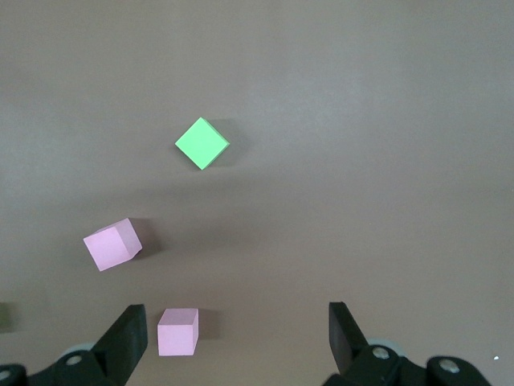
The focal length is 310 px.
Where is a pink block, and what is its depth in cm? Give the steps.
Location: (113, 244)
Edge pixels: (105, 228), (122, 262)
Size in the image = sqrt((122 - 105)^2 + (262 - 228)^2) = 38 px
Actual size: about 6.5 cm
Distance = focal length * actual size / size in the image = 310 * 6.5 / 38 = 53.0 cm
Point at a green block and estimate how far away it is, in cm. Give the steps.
Location: (202, 144)
Edge pixels: (188, 129), (216, 158)
Size in the image = sqrt((216 - 188)^2 + (158 - 129)^2) = 40 px
Actual size: about 6.4 cm
Distance = focal length * actual size / size in the image = 310 * 6.4 / 40 = 49.6 cm
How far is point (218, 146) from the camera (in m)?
0.50
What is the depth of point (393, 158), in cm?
56.4
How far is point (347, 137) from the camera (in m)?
0.56
